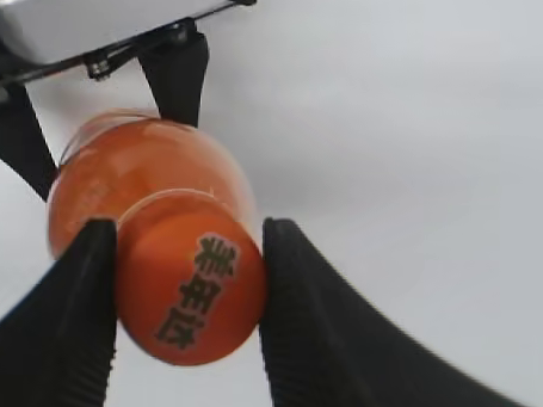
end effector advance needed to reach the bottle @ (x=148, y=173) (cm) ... 2.5
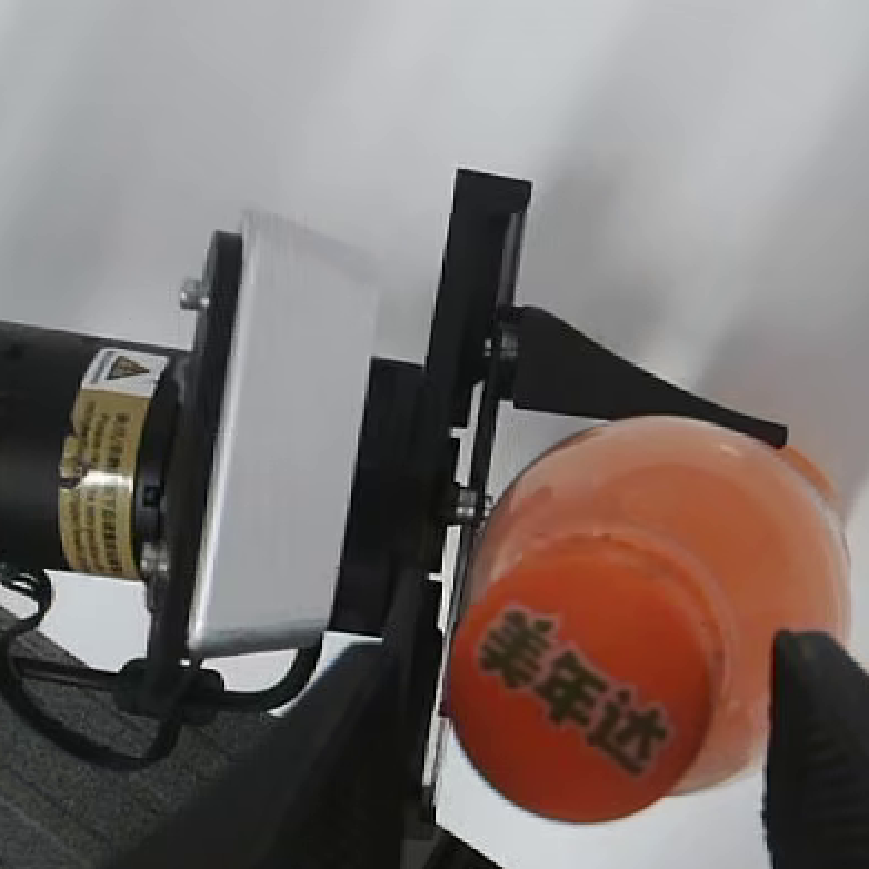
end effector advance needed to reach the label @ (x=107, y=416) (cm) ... 12.5
